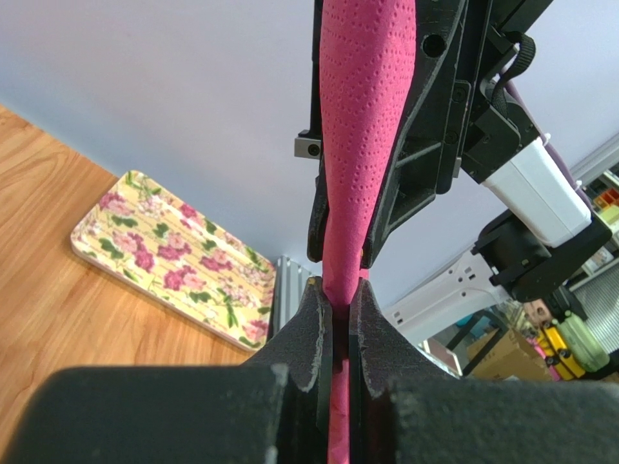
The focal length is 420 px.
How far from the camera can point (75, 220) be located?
56.3cm

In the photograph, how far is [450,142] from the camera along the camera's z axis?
0.183 meters

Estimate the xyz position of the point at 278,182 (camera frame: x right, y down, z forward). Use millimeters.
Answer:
(-53, -88, 757)

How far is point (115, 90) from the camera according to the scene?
655 mm

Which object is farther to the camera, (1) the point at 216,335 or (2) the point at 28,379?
(1) the point at 216,335

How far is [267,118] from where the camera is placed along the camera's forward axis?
0.691m

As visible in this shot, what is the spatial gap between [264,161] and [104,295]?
336 mm

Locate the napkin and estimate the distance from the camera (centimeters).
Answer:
(362,125), 9.6 centimeters

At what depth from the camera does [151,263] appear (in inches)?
23.55

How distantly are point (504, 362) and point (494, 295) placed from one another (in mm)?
3145

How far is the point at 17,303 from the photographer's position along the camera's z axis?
0.445m

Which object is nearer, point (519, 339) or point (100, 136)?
point (100, 136)

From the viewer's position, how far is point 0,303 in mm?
434

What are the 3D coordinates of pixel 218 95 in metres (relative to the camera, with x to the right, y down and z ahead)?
(-0.140, -0.212, 0.666)

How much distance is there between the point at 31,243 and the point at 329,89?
51.6 centimetres

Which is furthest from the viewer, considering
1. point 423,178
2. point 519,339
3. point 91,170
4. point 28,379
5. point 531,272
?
point 519,339

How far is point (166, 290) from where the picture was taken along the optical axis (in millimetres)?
584

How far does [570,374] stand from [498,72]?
412.4 centimetres
